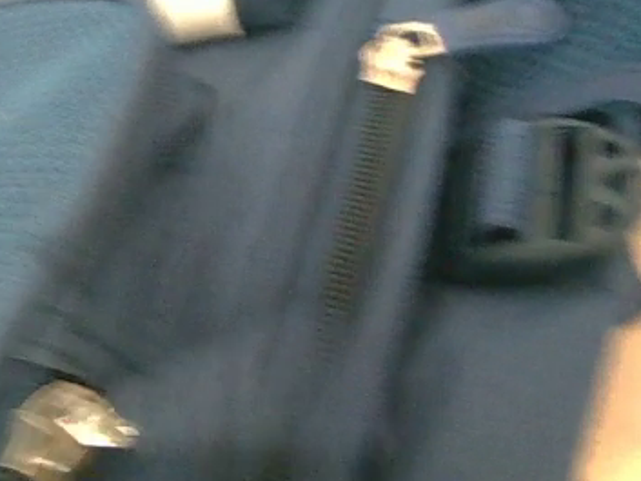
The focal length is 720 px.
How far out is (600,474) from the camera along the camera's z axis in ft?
0.581

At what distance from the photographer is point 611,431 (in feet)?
0.589

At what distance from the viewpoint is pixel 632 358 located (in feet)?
0.602

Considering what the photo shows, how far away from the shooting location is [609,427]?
7.09 inches
